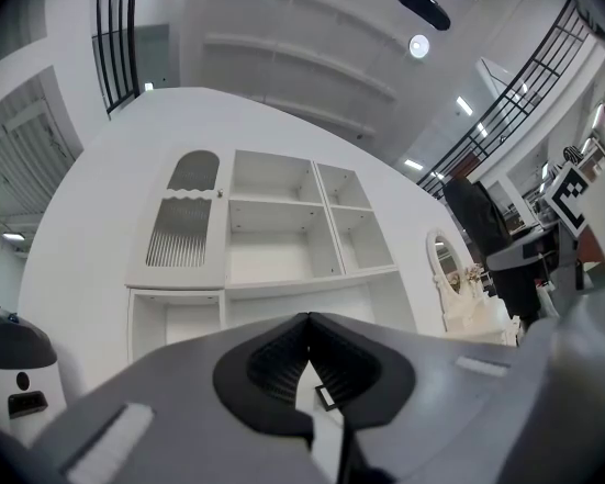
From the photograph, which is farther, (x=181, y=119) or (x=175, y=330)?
(x=181, y=119)

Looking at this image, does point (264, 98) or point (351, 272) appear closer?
point (351, 272)

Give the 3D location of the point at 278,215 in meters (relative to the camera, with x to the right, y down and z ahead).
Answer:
(-0.106, -0.115, 0.712)

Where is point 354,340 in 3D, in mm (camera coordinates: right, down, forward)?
(25, 49, 73)

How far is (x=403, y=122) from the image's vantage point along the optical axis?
4168 mm

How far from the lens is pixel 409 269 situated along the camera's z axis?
104.0cm

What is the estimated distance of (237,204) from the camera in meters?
0.598

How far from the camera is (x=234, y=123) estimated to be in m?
1.190

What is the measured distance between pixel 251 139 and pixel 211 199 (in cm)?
89.4

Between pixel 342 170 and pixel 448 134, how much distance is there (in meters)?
6.733

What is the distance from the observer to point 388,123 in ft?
14.235

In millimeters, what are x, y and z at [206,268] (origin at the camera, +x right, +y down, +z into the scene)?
(-267, 75, 430)

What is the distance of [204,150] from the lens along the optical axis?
0.621m

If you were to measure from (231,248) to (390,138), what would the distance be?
6.369 metres

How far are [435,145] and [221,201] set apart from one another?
282.34 inches

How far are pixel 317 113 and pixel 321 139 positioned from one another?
386.0 centimetres

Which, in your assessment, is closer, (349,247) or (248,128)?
(349,247)

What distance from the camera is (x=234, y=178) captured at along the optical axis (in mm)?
839

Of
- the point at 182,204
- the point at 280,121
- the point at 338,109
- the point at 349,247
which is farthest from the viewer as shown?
the point at 338,109

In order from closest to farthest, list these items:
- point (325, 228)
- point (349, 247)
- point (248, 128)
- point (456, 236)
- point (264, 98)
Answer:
point (325, 228), point (349, 247), point (248, 128), point (456, 236), point (264, 98)

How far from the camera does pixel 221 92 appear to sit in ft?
4.861

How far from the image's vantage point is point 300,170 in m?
0.880

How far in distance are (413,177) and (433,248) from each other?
5891 mm
